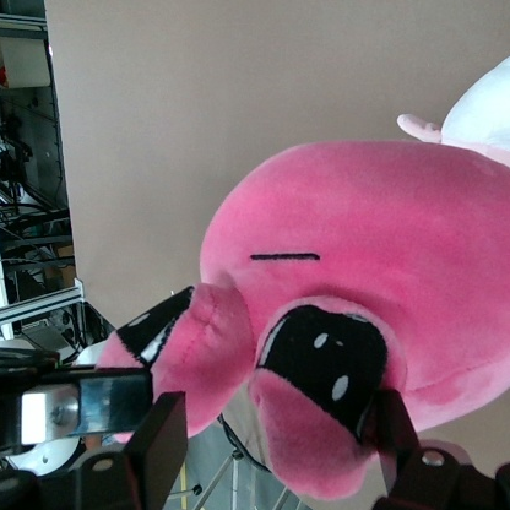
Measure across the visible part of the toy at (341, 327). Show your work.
True span ≈ 11.4 cm
Endpoints: (262, 424), (483, 157)
Apparent span = sqrt((483 - 262)^2 + (424 - 157)^2) = 347 px
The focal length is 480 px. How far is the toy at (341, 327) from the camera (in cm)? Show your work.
Distance = focal length * true span / apparent span = 480 * 11.4 / 347 = 15.8 cm
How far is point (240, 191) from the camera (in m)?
0.170
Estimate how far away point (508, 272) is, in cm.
14.1
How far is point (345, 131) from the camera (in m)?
0.640
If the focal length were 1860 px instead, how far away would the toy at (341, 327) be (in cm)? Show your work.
Distance = focal length * true span / apparent span = 1860 * 11.4 / 347 = 61.1 cm
